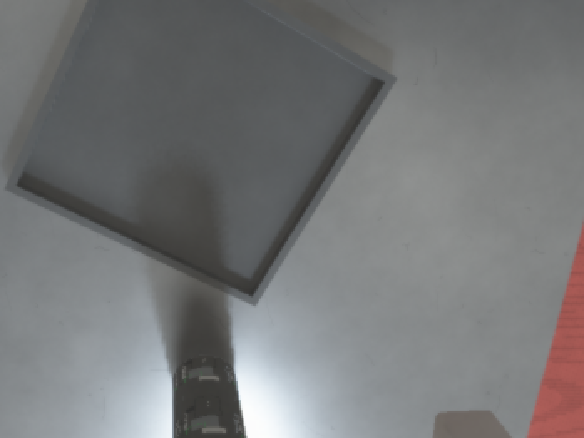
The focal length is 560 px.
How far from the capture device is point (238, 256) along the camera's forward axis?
1.392 feet

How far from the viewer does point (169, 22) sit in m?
0.36

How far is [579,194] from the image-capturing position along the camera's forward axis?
467 millimetres

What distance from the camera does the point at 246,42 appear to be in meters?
0.38

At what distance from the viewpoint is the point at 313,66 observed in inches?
15.36

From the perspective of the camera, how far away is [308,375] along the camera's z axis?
18.69 inches

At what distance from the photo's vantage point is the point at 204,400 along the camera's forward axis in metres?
0.39

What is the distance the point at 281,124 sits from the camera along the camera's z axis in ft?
1.31
